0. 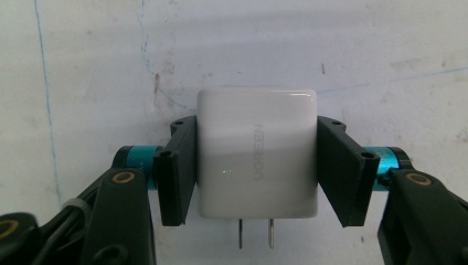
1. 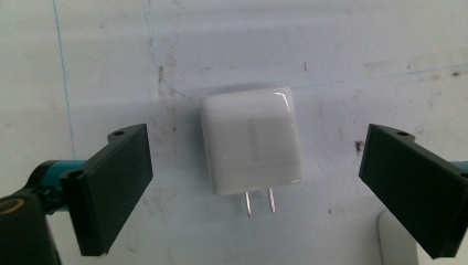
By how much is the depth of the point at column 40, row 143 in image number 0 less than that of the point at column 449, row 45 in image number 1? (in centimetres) 2.8 centimeters
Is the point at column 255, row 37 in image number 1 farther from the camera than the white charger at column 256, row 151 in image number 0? yep
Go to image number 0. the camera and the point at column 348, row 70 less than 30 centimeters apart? yep
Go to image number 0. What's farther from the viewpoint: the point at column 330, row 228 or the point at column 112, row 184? the point at column 330, row 228
